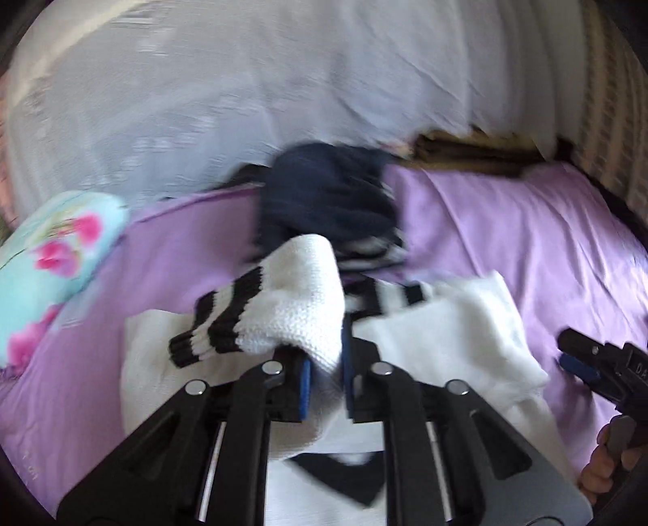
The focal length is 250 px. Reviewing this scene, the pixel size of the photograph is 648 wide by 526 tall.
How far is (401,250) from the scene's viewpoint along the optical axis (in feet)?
0.926

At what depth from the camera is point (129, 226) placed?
400 mm

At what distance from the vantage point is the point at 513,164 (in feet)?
1.773

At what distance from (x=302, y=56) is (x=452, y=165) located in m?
0.439

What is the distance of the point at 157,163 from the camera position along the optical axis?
1.583ft

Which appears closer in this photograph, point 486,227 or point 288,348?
point 288,348

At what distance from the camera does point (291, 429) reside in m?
0.094

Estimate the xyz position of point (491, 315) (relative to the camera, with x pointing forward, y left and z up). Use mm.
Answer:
(195, -160, -56)

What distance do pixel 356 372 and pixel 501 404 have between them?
165 mm

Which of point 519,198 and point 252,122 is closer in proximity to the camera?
point 519,198

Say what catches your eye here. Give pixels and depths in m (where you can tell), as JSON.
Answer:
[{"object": "pale patterned pillow", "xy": [64, 259]}, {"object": "white sock", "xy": [299, 307], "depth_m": 0.106}, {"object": "purple bedsheet", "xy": [526, 242], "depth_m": 0.291}]

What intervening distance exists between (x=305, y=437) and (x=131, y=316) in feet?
0.811

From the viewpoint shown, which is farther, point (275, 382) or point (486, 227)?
point (486, 227)

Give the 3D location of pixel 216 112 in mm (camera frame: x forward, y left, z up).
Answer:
(454, 241, 325)

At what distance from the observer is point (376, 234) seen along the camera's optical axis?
0.271 metres

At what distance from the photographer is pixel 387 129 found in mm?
490

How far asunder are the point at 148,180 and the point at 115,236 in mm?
184

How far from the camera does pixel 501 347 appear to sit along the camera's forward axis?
17.1 cm
